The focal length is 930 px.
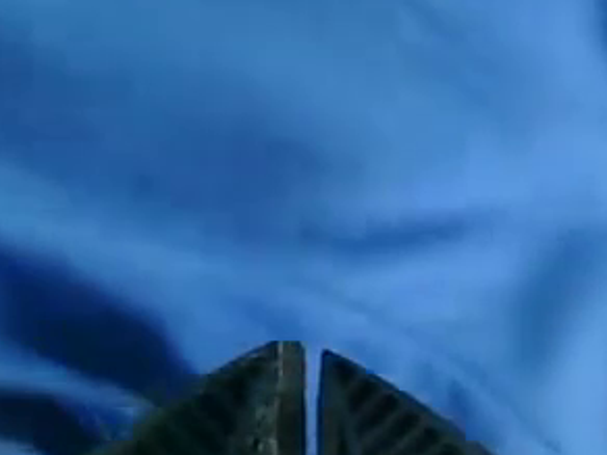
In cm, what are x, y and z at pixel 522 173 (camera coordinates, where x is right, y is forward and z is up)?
(3.5, 14.9, 0.9)

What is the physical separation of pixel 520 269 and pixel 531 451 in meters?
0.031

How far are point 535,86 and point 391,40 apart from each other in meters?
0.024

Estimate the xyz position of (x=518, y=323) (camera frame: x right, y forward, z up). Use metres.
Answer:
(0.036, 0.153, -0.016)

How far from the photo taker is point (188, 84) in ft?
0.474

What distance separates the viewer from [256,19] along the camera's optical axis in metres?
0.143

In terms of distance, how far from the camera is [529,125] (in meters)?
0.148

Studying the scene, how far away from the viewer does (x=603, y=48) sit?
14.7cm

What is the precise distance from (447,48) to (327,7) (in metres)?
0.020

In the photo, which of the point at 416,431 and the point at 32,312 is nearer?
the point at 416,431

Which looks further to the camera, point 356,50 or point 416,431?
point 356,50

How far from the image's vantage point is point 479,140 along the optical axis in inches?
5.79

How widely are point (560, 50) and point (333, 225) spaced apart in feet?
0.148

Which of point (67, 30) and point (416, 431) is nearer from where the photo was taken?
point (416, 431)

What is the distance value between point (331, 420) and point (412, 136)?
0.162ft

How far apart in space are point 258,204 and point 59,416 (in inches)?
1.76

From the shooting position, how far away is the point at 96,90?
14.5cm

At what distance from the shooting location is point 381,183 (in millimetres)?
146

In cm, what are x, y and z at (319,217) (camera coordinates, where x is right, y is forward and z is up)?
(0.2, 14.8, 0.2)

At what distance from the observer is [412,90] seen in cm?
14.5

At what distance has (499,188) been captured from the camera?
14.9cm
